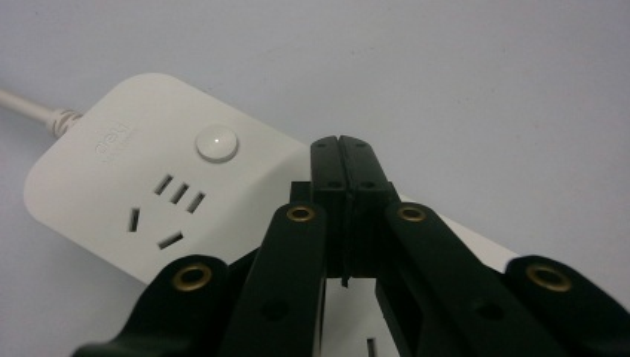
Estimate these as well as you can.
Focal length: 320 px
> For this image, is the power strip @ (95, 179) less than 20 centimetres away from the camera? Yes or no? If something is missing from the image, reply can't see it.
Yes
